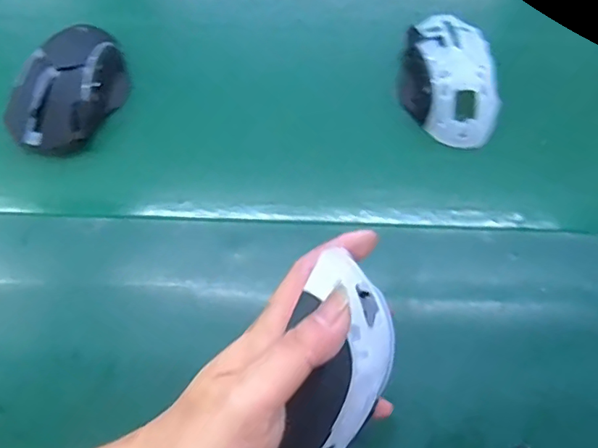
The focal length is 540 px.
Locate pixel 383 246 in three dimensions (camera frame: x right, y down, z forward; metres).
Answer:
(0.061, 0.016, 0.387)

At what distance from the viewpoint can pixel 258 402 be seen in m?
0.22

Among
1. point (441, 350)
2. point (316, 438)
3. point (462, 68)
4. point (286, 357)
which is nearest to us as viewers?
point (286, 357)

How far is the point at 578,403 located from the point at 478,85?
0.24 m

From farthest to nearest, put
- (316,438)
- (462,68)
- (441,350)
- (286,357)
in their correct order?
(462,68)
(441,350)
(316,438)
(286,357)

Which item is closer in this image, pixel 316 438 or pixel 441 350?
pixel 316 438

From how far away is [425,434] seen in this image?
34.7cm

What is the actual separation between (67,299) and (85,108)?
0.14 metres

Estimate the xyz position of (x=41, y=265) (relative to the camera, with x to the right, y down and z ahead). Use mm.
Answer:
(-181, 30, 380)

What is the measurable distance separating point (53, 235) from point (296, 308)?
8.69 inches

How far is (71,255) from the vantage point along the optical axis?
0.38 m

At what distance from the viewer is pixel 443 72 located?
0.42 metres

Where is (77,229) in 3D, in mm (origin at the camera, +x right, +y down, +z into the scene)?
(-159, 4, 388)

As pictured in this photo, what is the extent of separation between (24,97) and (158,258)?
0.517 ft

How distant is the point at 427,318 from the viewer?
373 mm

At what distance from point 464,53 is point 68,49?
307 millimetres

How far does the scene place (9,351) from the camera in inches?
14.10

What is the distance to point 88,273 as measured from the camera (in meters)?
0.38

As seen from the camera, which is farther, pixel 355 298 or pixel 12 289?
pixel 12 289

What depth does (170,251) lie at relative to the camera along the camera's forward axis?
392mm

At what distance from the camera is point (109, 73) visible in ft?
1.37

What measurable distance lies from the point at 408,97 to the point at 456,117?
44 millimetres

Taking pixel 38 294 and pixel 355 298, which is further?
pixel 38 294
